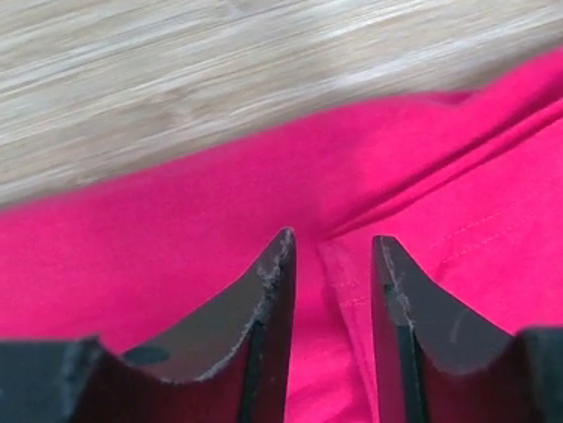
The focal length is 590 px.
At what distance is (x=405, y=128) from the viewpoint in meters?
0.18

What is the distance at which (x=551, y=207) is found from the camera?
180mm

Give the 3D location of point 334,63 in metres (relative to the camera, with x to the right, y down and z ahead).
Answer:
(0.018, -0.049, 0.192)

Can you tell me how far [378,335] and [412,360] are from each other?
1.57 inches

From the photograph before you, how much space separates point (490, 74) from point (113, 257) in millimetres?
137

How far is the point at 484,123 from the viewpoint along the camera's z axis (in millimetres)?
177

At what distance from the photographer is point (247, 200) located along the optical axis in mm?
184

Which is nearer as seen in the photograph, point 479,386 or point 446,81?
point 479,386

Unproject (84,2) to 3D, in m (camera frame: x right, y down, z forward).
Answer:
(-0.062, -0.067, 0.192)

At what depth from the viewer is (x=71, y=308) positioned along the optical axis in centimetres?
19.5

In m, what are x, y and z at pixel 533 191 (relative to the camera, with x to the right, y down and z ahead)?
(0.080, -0.006, 0.179)

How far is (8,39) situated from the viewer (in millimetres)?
193

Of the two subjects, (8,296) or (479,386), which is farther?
(8,296)

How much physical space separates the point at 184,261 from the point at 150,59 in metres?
0.07

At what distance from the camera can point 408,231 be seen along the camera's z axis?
18.0cm

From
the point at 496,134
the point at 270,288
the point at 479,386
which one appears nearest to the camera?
the point at 479,386

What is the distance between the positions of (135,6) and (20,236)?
0.08 m

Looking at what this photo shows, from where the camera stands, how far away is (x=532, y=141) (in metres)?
0.17

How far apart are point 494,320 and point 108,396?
0.17 meters

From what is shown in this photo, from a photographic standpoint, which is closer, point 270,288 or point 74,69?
point 270,288

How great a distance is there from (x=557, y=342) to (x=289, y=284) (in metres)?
0.10

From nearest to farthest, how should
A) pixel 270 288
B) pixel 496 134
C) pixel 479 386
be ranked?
pixel 479 386 → pixel 270 288 → pixel 496 134

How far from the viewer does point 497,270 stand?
0.599 ft
